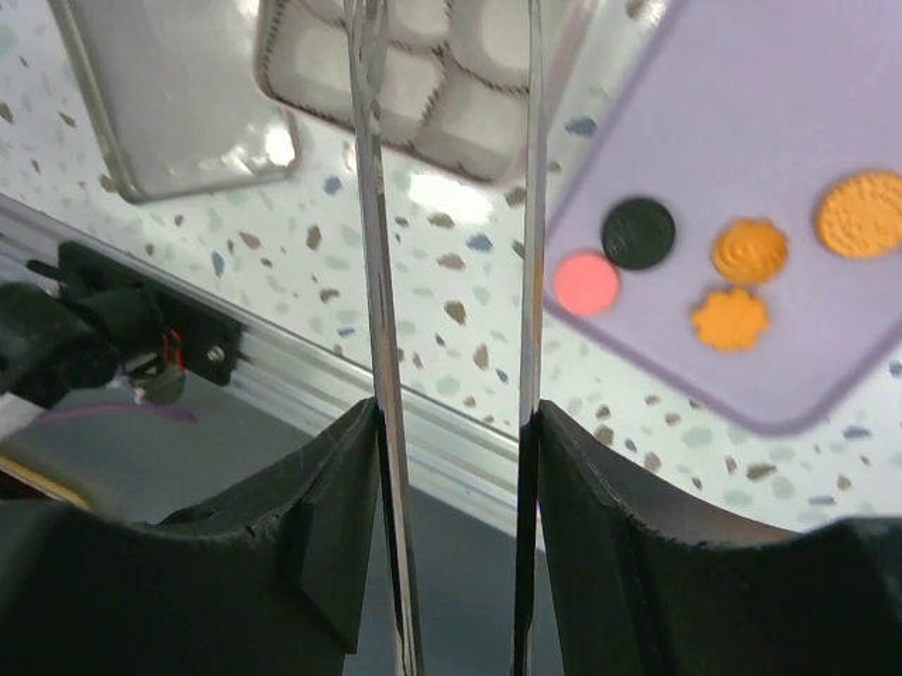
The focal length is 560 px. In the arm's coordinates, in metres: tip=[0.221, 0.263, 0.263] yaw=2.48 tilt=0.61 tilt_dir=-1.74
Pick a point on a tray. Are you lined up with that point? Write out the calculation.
Tray: pixel (758, 102)
Going straight down, the gripper lands at: (575, 252)
Error right in the image ≈ 0.098 m
Error up in the image ≈ 0.093 m
Image right, in the arm's axes = (cos(yaw), sin(yaw)) = (cos(2.48), sin(2.48)) = (-0.789, 0.614)
Image up, in the arm's axes = (-sin(yaw), cos(yaw)) = (-0.614, -0.789)
Move = error right · image right + error up · image up = 0.098 · (-0.789, 0.614) + 0.093 · (-0.614, -0.789) = (-0.134, -0.013) m
Target = tip + move = (0.221, 0.263) + (-0.134, -0.013) = (0.087, 0.250) m
Distance to move = √((-0.134)² + (-0.013)²) = 0.135 m
Lined up (within 0.02 m)? 0.135 ≥ 0.02, so no
